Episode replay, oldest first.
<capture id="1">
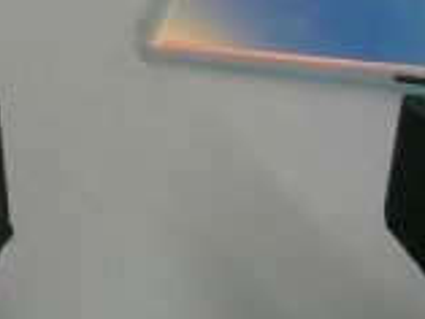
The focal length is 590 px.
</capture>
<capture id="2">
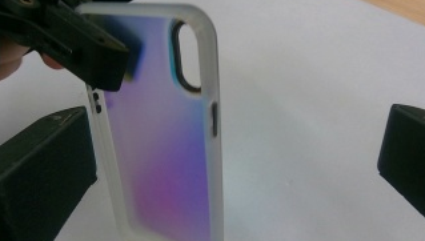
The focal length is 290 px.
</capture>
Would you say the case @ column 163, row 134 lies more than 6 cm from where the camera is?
Yes.

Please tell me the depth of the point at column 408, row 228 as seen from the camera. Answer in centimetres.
Its depth is about 21.1 cm.

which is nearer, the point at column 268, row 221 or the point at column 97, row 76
Closer: the point at column 97, row 76

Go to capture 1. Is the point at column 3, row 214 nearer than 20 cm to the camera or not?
Yes.

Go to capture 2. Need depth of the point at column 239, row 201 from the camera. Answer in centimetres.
About 24.9 cm.

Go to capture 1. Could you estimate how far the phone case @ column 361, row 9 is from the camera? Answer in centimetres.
Estimated at 22.5 cm.

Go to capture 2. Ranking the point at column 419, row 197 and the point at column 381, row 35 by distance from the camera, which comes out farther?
Farther: the point at column 381, row 35

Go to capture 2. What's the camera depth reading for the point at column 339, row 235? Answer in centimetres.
It's roughly 21.8 cm from the lens.

